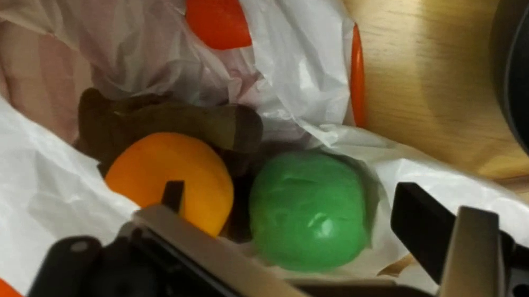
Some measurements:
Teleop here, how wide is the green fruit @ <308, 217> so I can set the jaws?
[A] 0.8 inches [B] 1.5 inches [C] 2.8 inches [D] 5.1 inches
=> [C]
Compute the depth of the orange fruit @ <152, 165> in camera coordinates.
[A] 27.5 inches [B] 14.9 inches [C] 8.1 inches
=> [C]
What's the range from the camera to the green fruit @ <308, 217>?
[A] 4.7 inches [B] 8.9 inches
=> [B]
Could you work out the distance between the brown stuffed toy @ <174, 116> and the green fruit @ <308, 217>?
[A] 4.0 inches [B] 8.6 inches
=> [A]
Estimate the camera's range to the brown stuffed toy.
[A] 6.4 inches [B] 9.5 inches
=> [B]
